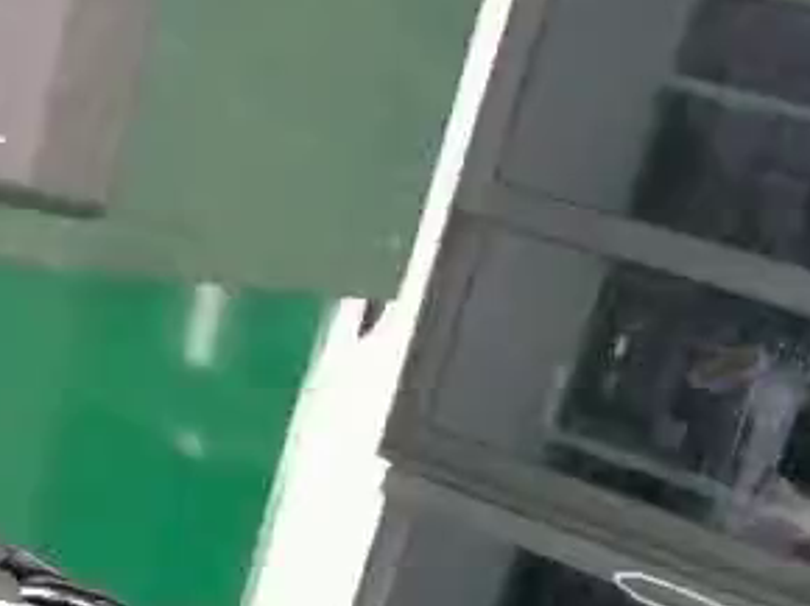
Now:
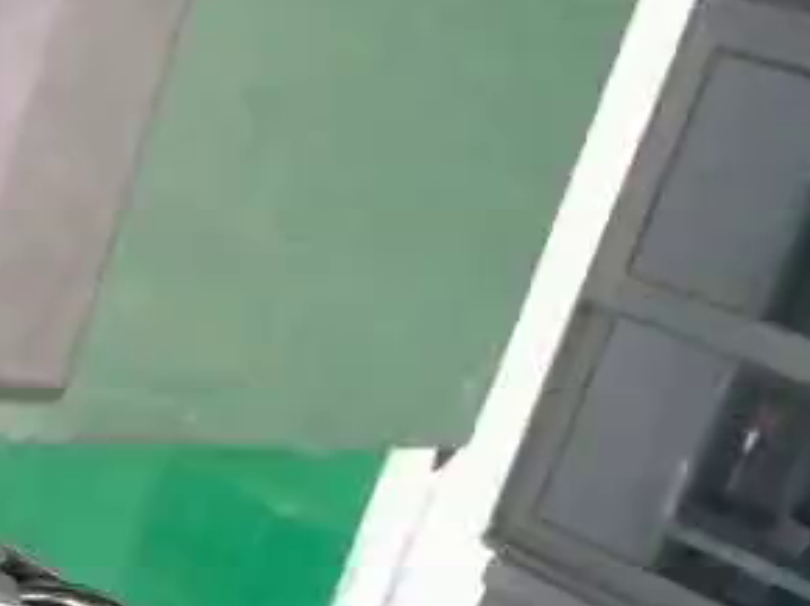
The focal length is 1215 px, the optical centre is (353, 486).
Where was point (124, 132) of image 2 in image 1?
out of view
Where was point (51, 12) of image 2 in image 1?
out of view
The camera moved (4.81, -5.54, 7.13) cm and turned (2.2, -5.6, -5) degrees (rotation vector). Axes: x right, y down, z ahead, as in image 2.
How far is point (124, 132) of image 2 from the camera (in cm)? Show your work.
Match in image 1: out of view, so can't triangulate
Depth ≈ 32.9 cm
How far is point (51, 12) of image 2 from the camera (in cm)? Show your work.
Match in image 1: out of view, so can't triangulate
Depth ≈ 29.4 cm
